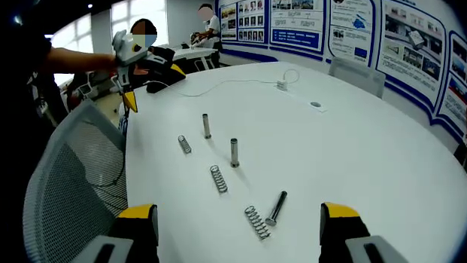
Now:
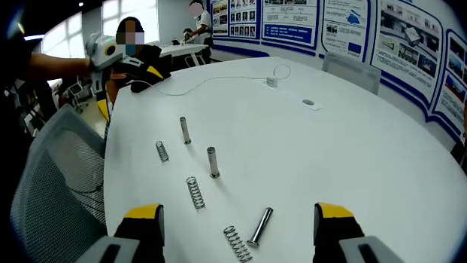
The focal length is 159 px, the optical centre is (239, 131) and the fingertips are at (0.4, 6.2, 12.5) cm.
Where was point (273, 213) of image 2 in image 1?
[287, 196]
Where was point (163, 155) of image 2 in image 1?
[186, 148]
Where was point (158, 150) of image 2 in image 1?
[180, 143]
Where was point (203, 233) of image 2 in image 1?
[225, 214]
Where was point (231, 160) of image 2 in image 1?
[248, 154]
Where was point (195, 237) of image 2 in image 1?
[218, 217]
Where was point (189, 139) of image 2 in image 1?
[209, 134]
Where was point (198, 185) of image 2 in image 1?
[221, 172]
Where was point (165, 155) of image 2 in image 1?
[187, 148]
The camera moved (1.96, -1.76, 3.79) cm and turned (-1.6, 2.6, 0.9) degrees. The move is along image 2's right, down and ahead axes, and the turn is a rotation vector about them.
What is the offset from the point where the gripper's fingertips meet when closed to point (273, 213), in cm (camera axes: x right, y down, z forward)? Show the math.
Same point in image 1: (287, 196)
Lens distortion: too large to triangulate
Depth ~ 19.8 cm
Right of the camera ~ 4.7 cm
Down from the camera ~ 11.4 cm
Offset = (right, down, depth) - fingertips = (4.7, 11.4, 19.8) - (0.4, 6.2, 12.5) = (4.3, 5.2, 7.3) cm
Would closing now pinch that exact spot? no
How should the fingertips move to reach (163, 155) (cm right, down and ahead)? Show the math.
Same point in image 1: (186, 148)
Lens distortion: too large to triangulate
Depth ~ 27.6 cm
Right of the camera ~ -14.4 cm
Down from the camera ~ 4.5 cm
Offset = (right, down, depth) - fingertips = (-14.4, 4.5, 27.6) - (0.4, 6.2, 12.5) = (-14.8, -1.7, 15.1) cm
Would closing now pinch that exact spot? no
